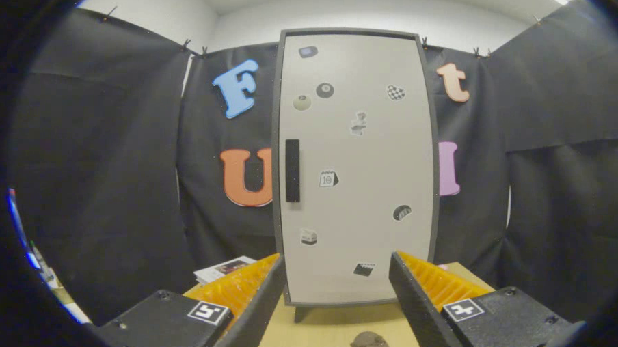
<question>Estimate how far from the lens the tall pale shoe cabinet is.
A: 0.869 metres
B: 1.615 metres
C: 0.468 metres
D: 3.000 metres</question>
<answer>C</answer>
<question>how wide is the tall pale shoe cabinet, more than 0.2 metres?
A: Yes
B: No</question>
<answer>A</answer>
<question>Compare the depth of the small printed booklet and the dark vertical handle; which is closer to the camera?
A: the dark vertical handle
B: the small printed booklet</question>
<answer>A</answer>
